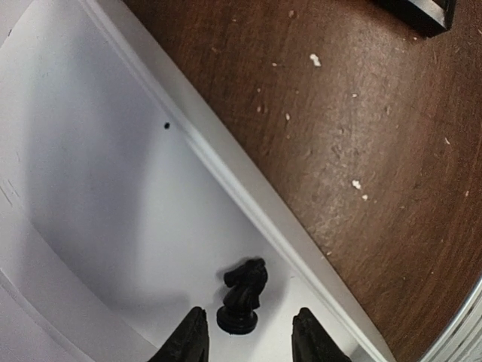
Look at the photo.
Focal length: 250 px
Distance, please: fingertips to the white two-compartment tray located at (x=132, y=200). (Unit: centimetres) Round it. 7
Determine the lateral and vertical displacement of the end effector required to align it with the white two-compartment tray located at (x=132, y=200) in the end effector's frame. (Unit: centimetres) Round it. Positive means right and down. (-5, -4)
